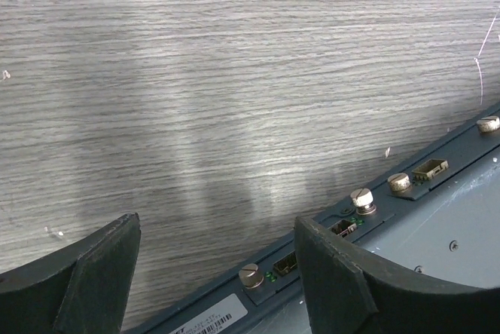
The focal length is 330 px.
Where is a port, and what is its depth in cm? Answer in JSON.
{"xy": [435, 166], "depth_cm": 17.3}
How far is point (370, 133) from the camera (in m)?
0.188
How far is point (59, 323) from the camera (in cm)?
7.6
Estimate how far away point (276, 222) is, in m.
0.178
